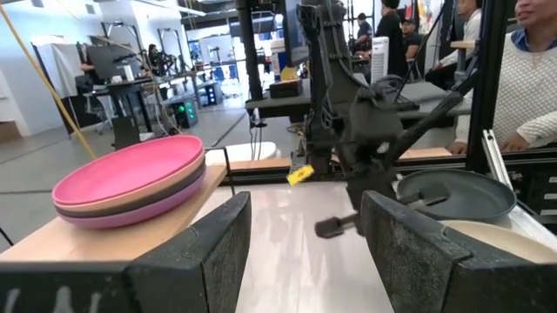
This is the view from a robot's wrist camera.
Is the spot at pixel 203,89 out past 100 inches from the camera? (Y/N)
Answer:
Y
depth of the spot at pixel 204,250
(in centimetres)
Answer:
Depth: 6.3 centimetres.
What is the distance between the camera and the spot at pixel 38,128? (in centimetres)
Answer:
Approximately 474.4 centimetres.
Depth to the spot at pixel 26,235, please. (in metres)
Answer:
Estimated at 2.066 metres.
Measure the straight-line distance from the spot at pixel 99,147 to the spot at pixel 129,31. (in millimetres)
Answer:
About 2067 millimetres, straight-line.
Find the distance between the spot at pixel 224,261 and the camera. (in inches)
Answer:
Looks like 3.0 inches.
